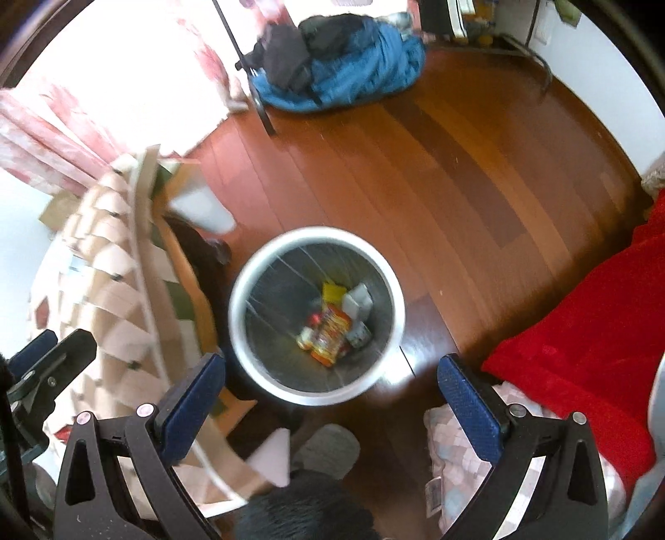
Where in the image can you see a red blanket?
[582, 332]

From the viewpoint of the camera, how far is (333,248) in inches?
14.81

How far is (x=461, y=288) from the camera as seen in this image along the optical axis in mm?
545

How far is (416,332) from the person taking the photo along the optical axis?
54.5cm

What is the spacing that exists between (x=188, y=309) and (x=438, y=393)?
52.7 cm

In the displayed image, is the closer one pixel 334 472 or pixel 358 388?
pixel 358 388

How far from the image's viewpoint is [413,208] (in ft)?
1.990

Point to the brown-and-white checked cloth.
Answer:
(104, 299)

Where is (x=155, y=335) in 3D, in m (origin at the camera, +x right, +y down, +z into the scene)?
(-0.212, 0.064, 0.259)

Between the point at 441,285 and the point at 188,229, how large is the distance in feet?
1.981

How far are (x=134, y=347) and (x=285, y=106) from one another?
0.766 metres

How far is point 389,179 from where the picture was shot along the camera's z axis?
63.6cm

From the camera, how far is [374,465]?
488 millimetres

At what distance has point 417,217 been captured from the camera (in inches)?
23.63

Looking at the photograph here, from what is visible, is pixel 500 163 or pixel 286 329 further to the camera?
pixel 500 163

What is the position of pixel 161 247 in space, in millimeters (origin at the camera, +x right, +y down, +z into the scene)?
(-289, -60, 376)

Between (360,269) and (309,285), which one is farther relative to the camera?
(309,285)

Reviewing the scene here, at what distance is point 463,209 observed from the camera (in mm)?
582

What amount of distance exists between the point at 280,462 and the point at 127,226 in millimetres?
408
